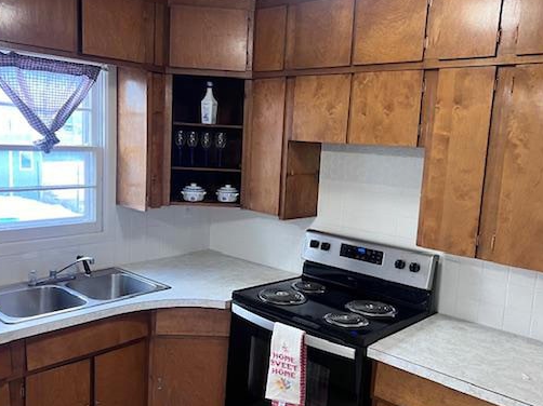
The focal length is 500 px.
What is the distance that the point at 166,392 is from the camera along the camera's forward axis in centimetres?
254

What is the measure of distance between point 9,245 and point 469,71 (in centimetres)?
227

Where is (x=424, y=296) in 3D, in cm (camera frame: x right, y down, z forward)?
(72, 44, 235)

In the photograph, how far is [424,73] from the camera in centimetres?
212

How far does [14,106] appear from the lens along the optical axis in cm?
244

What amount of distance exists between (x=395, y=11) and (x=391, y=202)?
35.6 inches

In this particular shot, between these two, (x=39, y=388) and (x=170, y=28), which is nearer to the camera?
(x=39, y=388)

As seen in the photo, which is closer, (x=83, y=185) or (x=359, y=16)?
(x=359, y=16)

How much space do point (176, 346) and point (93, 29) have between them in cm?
160

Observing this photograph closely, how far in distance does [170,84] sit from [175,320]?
127cm

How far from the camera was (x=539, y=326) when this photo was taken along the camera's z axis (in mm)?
2117

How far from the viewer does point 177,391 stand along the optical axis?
100 inches

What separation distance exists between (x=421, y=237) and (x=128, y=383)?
1.56m

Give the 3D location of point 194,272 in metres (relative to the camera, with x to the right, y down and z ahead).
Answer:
(-0.45, 0.41, 2.89)

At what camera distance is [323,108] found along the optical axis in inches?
97.2

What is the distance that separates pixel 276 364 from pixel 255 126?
4.26 feet

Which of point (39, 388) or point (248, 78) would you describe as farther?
point (248, 78)

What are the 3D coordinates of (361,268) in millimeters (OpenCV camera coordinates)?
(463, 337, 2576)

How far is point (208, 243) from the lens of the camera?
347 centimetres

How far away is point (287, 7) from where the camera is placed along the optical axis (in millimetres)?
2564

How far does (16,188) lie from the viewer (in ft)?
8.32
